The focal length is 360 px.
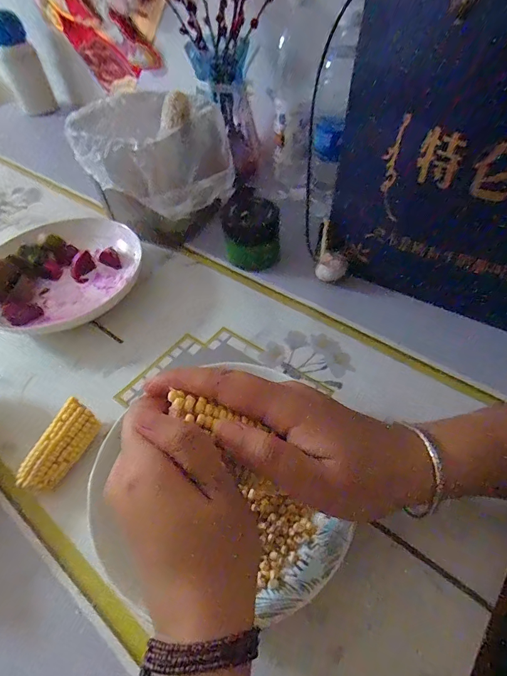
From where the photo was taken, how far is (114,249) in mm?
487

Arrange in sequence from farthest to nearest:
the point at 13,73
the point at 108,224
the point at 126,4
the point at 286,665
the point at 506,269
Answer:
the point at 13,73
the point at 126,4
the point at 108,224
the point at 506,269
the point at 286,665

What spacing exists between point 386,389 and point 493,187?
19.0cm

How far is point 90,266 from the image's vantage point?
0.48 m

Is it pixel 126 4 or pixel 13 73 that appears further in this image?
pixel 13 73

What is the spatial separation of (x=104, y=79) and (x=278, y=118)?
531 mm

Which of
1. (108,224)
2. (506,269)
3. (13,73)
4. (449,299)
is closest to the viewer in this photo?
(506,269)

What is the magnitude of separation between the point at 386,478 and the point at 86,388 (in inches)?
12.12

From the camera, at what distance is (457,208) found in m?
0.33

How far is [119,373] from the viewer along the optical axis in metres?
0.39

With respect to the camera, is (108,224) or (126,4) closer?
(108,224)

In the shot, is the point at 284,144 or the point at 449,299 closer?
the point at 449,299

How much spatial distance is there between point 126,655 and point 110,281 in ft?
1.26

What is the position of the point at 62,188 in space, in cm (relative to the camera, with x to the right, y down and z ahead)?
(-33.8, -26.3, 64.6)

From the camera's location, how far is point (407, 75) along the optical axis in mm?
281

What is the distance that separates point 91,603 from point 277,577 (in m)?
0.14

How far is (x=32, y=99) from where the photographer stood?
860 mm

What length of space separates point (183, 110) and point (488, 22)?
0.32m

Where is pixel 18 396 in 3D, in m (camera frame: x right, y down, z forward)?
(-0.242, 0.061, 0.365)

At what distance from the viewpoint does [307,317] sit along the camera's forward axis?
0.42m

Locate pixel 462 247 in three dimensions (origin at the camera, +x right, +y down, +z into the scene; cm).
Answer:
(20.1, -8.7, 35.4)

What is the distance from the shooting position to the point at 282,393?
209mm

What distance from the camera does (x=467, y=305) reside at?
0.40 meters
